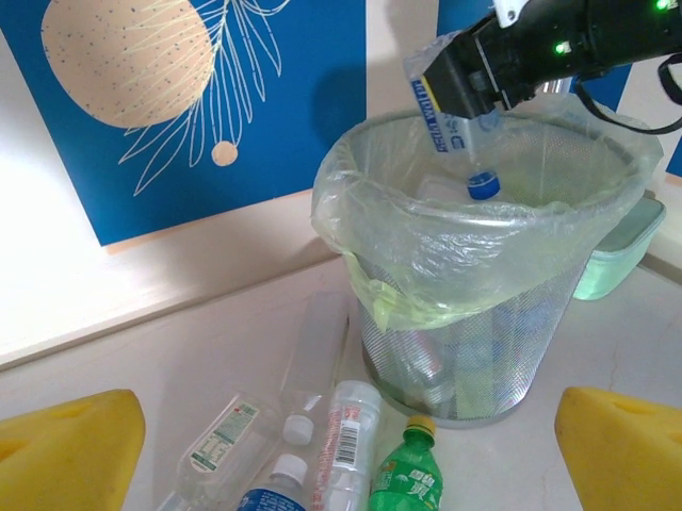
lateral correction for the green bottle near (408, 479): right by 2.2 inches
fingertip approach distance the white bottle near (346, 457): 7.8 inches
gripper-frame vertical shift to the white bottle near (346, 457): down by 10.4 inches
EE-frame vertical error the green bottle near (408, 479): down by 10.3 inches
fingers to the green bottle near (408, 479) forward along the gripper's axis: 6.8 inches
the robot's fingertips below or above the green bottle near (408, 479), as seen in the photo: above
